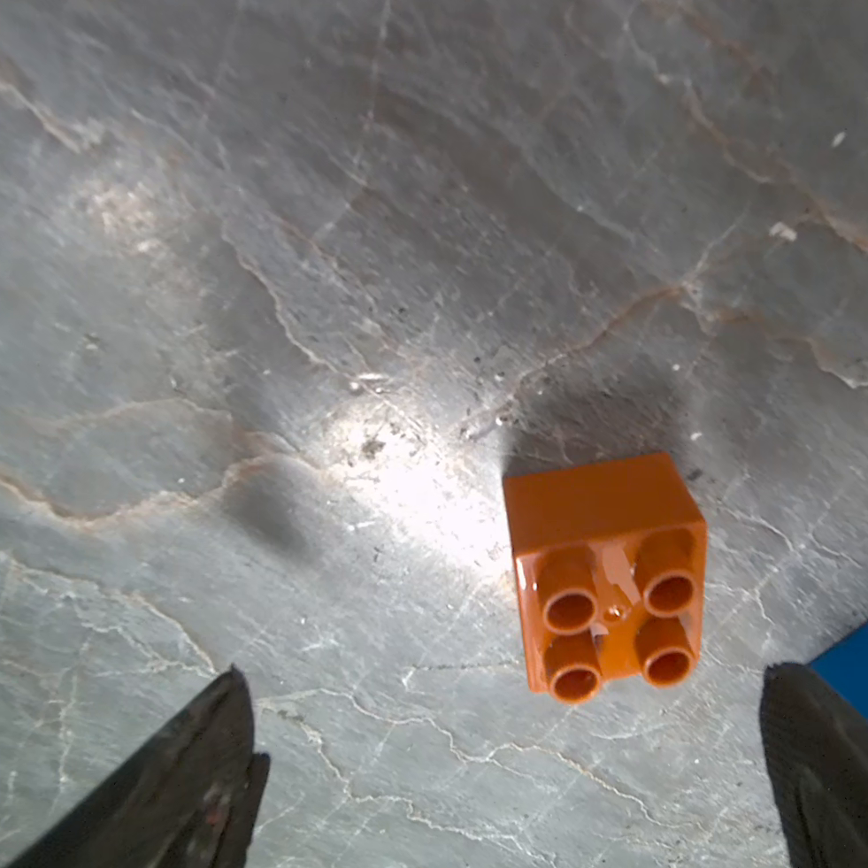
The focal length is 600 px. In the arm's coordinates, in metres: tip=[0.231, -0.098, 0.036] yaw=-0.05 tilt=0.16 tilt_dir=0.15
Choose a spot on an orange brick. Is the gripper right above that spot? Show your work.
Orange brick: pixel (608, 578)
Spot straight below the gripper: (492, 585)
Gap right in the picture ≈ 0.017 m
Gap up in the picture ≈ 0.018 m
Picture right, in the arm's axes = (cos(yaw), sin(yaw)) = (cos(-0.05), sin(-0.05)) = (0.999, -0.050)
Picture up, in the arm's axes = (-sin(yaw), cos(yaw)) = (0.050, 0.999)
Move = gap right × picture right + gap up × picture up = 0.017 × (0.999, -0.050) + 0.018 × (0.050, 0.999) = (0.018, 0.017) m
New position = tip + move = (0.231, -0.098) + (0.018, 0.017) = (0.249, -0.081) m
Length of the move = √(0.018² + 0.017²) = 0.025 m
Lined up (within 0.02 m)? 0.025 ≥ 0.02, so no
